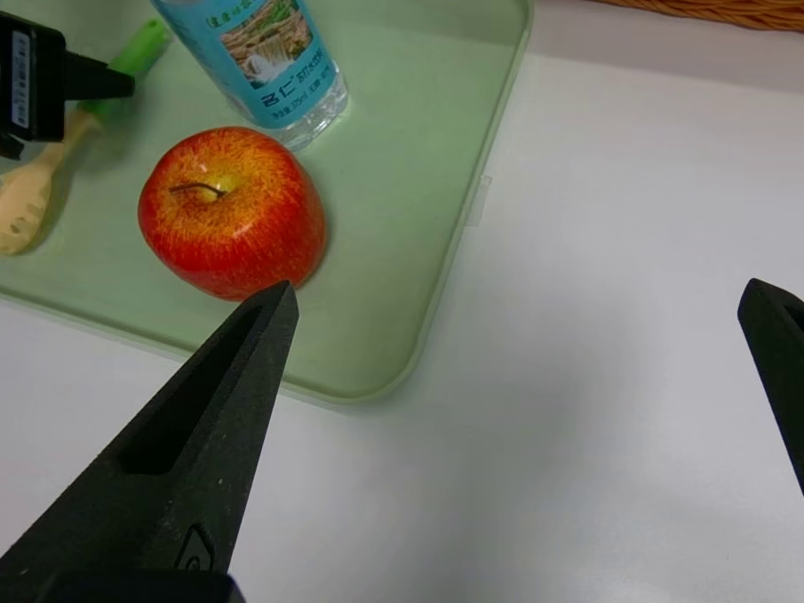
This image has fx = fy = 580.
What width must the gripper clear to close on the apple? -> 0.082 meters
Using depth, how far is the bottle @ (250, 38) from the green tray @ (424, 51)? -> 0.116 meters
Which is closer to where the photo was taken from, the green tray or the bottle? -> the bottle
